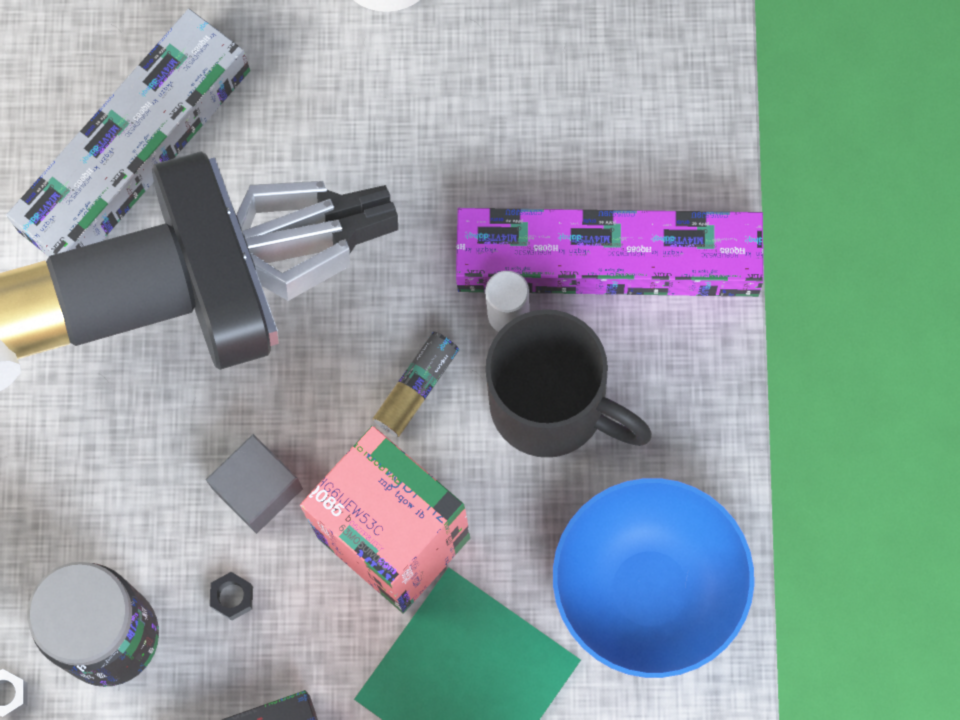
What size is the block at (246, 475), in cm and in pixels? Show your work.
Physical span ≈ 4.7 cm
Edges: (228, 457), (280, 509)
Span in the image = √((280 − 228)² + (509 − 457)²) = 74 px
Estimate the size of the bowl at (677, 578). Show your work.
Physical span ≈ 12.4 cm
Edges: (553, 578), (753, 578)
Span in the image = 753 − 553 = 200 px
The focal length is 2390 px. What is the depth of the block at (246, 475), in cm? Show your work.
Distance = focal length × physical span / span in the image = 2390 × 4.7 / 74 = 151.8 cm
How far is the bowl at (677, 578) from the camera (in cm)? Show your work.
Distance = focal length × physical span / span in the image = 2390 × 12.4 / 200 = 148.2 cm
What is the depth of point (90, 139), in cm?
156.7
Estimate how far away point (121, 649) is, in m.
1.436
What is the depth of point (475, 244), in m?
1.543
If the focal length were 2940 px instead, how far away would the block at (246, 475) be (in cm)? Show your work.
Distance = focal length × physical span / span in the image = 2940 × 4.7 / 74 = 186.7 cm
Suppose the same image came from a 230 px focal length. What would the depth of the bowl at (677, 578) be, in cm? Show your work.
Distance = focal length × physical span / span in the image = 230 × 12.4 / 200 = 14.3 cm
